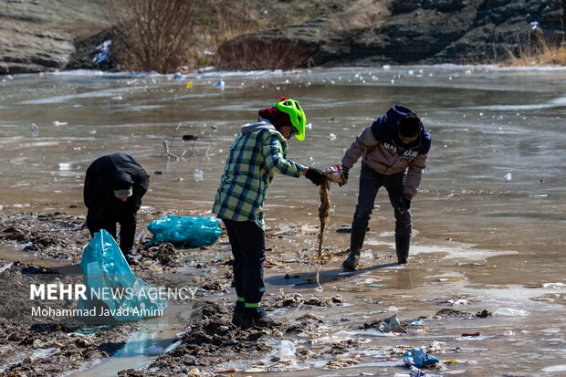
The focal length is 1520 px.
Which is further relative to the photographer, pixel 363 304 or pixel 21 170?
pixel 21 170

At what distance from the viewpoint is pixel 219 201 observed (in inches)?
370

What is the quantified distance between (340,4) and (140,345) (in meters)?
68.0

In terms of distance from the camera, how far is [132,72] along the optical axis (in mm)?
62091

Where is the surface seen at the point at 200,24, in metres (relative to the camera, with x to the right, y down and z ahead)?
(-3.99, -7.93, 73.16)

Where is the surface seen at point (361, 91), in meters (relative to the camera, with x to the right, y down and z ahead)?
(2.09, -2.59, 40.64)

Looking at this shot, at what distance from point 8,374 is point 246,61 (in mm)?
52459

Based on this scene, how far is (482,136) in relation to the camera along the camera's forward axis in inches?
982

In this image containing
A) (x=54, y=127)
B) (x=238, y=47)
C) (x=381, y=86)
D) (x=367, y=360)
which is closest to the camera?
(x=367, y=360)

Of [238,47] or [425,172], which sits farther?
[238,47]

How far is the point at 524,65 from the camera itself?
5126cm

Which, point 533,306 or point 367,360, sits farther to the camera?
point 533,306

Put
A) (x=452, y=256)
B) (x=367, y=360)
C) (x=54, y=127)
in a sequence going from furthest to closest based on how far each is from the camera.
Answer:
(x=54, y=127) → (x=452, y=256) → (x=367, y=360)

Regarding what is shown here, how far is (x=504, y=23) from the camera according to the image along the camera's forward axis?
60.9 meters

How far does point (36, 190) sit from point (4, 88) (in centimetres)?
3426

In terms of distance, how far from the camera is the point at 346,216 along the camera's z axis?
52.9ft

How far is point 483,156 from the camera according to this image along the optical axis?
2175 cm

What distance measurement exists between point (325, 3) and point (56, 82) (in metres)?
24.1

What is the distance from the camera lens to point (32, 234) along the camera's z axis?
14.2 metres

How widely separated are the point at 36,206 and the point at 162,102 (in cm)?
2229

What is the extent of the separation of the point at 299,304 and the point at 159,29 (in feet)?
159

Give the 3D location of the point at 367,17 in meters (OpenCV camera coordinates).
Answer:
(3.81, -7.71, 68.51)

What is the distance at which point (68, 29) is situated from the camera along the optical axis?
249 feet
